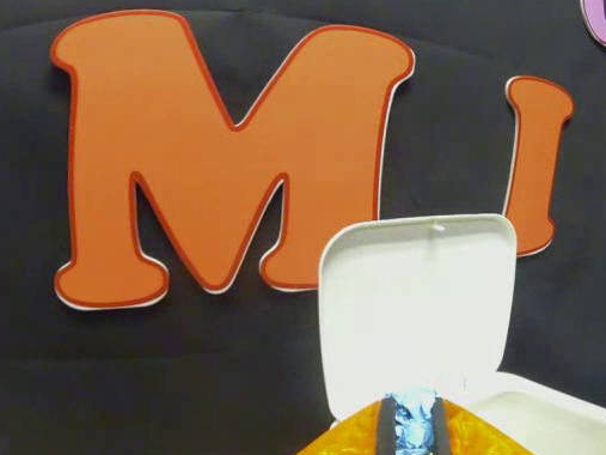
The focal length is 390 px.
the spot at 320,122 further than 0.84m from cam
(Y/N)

N

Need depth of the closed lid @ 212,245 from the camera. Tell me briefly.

I don't see a closed lid.

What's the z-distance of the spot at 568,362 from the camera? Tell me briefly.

The depth of the spot at 568,362 is 0.504m.

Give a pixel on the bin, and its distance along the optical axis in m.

573,438, 0.221m

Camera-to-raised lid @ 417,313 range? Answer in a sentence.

From the viewpoint of this photo, the raised lid @ 417,313 is 0.281m away.

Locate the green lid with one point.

There isn't a green lid in this view.

